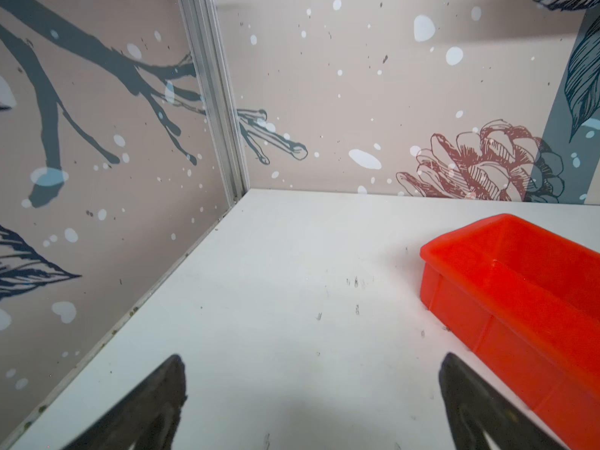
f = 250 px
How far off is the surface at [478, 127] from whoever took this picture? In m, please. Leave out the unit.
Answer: 0.410
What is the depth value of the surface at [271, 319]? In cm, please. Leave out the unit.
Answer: 26.7
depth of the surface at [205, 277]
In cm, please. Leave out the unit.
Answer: 32.8
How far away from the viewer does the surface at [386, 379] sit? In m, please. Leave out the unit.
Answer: 0.208
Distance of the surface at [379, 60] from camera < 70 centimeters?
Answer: yep
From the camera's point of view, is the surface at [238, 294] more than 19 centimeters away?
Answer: yep
